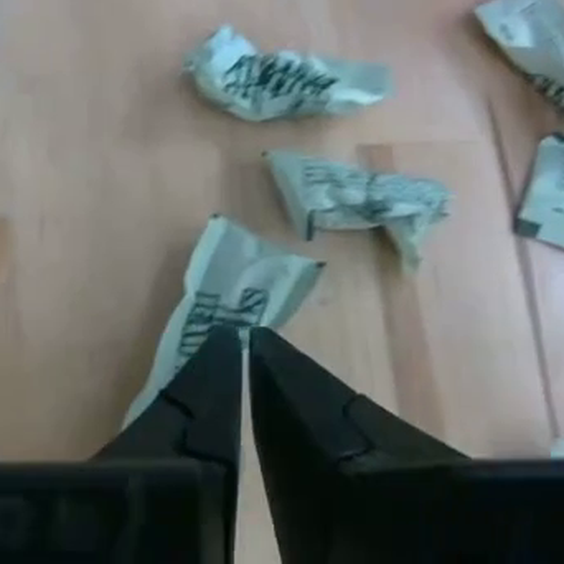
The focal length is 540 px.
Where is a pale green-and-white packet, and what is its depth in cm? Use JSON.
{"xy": [279, 84], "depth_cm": 13.2}
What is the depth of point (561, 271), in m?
0.15
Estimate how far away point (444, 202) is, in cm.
13.4
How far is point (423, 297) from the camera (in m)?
0.14
